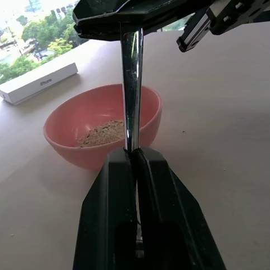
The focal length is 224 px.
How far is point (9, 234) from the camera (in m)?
0.199
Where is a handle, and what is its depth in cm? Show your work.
Location: (130, 85)
Opposite edges: (131, 31), (131, 152)
Apparent size = 152 − 31 = 121 px
True size ≈ 5.2 cm
Distance = focal length × true size ÷ apparent size = 224 × 5.2 ÷ 121 = 9.6 cm
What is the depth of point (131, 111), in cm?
9.8
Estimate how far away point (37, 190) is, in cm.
23.9
